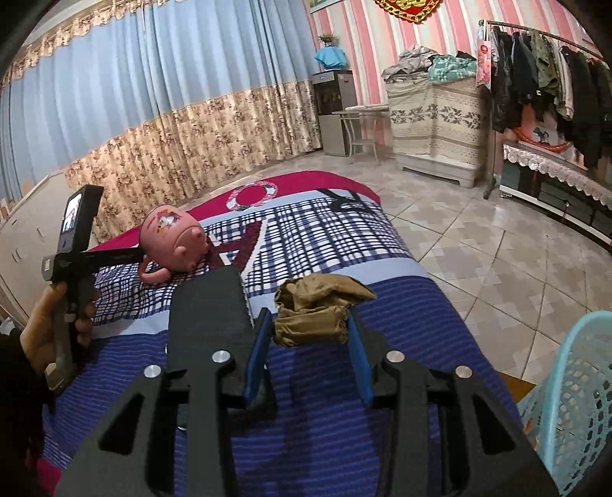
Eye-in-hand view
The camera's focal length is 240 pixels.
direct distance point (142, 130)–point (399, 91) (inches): 88.2
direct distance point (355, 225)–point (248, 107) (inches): 97.0
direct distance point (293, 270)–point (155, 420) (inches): 7.6
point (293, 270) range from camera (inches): 9.0
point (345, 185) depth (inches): 14.7
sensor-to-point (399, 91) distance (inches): 56.0
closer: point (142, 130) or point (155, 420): point (155, 420)
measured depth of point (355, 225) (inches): 10.3
